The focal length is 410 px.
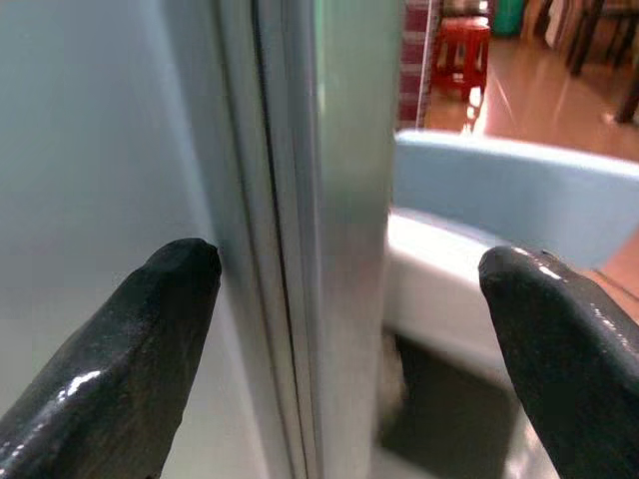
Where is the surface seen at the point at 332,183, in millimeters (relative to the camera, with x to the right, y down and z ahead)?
(4, -10, 82)

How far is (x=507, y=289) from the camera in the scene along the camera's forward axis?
0.281ft

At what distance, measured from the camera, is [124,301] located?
6.7 centimetres

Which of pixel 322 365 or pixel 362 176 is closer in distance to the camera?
pixel 362 176

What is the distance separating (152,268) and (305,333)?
0.047m

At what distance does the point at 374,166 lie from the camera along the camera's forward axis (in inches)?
3.55

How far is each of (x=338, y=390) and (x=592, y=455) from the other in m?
0.077

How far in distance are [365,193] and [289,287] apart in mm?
30

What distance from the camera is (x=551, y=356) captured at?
7.2cm

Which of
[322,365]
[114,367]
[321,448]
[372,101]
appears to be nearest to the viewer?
[114,367]

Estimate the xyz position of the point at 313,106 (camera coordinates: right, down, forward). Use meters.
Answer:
(0.000, -0.023, 0.072)

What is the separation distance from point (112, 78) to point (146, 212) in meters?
0.031

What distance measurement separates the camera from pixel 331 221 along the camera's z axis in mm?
87

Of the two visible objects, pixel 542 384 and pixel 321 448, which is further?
pixel 321 448

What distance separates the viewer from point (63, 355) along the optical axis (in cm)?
5.9

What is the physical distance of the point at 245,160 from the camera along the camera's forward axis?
80 millimetres

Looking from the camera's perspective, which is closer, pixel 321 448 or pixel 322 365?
pixel 322 365

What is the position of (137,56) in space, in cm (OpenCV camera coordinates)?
(-3.4, -3.4, 7.6)

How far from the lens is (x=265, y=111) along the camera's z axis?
7.5cm

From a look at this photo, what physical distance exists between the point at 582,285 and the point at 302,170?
2.20 inches

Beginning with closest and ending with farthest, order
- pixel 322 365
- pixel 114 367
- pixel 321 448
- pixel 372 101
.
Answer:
pixel 114 367
pixel 372 101
pixel 322 365
pixel 321 448

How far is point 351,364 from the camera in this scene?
0.131 meters
